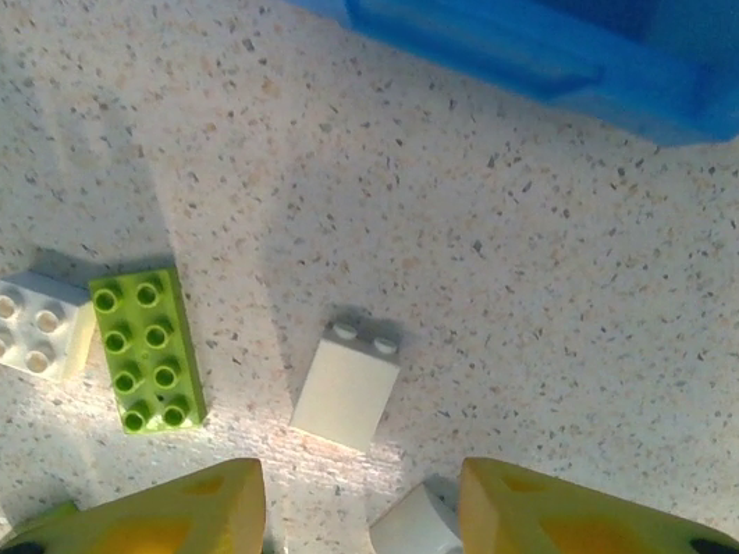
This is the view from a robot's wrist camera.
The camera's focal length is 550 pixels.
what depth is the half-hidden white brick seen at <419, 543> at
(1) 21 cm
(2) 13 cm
1
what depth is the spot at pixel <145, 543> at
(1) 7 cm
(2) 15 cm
1
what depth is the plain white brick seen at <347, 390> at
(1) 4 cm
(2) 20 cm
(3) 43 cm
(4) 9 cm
2
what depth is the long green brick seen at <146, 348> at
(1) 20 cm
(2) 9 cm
1
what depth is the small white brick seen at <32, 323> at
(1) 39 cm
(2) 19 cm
2
